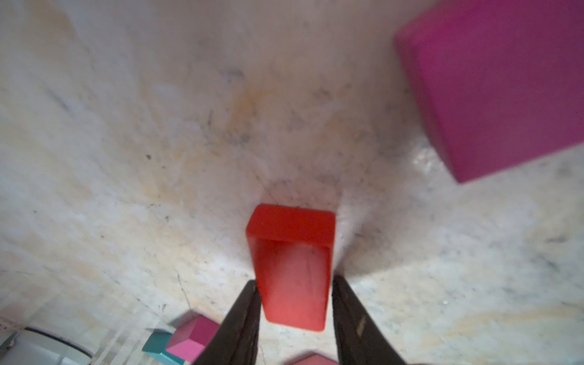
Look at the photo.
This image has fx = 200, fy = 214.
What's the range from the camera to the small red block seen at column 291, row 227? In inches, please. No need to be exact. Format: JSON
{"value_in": 3}
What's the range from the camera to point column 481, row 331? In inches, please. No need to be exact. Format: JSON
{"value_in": 4}
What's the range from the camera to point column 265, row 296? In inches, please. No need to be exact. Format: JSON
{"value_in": 4}
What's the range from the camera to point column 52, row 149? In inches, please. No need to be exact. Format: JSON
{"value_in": 3}
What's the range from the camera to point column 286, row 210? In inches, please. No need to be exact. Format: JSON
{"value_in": 3}
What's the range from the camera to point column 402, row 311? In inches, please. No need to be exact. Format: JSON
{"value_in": 4}
